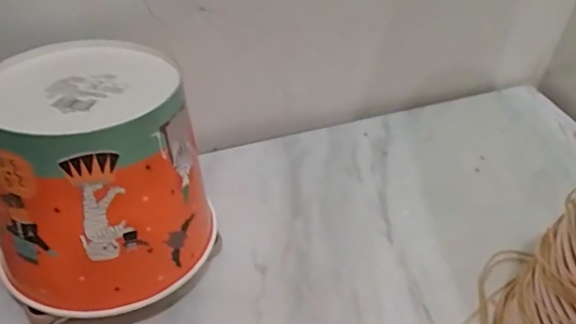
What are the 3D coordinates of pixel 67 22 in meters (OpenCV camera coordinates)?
(-0.168, -0.106, 0.417)

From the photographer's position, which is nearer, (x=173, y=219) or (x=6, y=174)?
(x=6, y=174)

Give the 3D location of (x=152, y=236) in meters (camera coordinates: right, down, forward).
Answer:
(-0.090, 0.050, 0.365)

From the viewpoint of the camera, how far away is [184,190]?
378mm

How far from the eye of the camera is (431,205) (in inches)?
19.79

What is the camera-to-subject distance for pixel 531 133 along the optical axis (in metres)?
0.59

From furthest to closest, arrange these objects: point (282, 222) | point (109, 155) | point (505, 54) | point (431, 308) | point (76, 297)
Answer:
point (505, 54) → point (282, 222) → point (431, 308) → point (76, 297) → point (109, 155)

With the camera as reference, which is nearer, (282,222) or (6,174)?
(6,174)

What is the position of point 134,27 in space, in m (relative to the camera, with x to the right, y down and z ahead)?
(-0.121, -0.105, 0.431)

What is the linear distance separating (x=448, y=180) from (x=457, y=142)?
0.06 metres

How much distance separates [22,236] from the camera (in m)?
0.35

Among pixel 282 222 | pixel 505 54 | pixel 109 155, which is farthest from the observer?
pixel 505 54

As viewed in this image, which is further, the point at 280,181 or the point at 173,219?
the point at 280,181

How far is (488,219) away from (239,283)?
0.767 ft

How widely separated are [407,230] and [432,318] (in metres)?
0.08

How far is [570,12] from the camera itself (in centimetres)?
59.5

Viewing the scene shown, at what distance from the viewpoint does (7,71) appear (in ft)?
1.25

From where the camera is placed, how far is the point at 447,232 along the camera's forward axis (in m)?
0.48

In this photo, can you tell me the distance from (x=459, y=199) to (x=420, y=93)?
0.496ft

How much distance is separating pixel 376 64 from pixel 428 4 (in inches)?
2.99

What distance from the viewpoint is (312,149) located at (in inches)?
21.28

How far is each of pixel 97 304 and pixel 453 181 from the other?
336 mm

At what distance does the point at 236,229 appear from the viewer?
1.485ft
